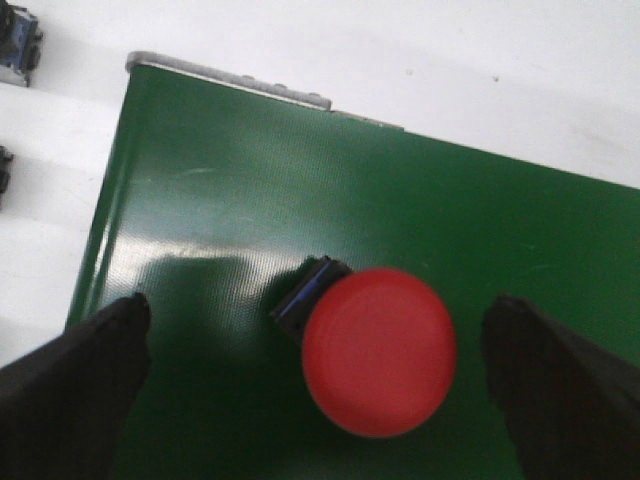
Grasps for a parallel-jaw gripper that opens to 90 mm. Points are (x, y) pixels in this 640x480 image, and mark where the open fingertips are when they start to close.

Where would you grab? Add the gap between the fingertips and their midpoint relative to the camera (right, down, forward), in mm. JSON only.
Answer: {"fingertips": [[308, 438], [397, 241]], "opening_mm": 64, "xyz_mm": [10, 36, 149]}

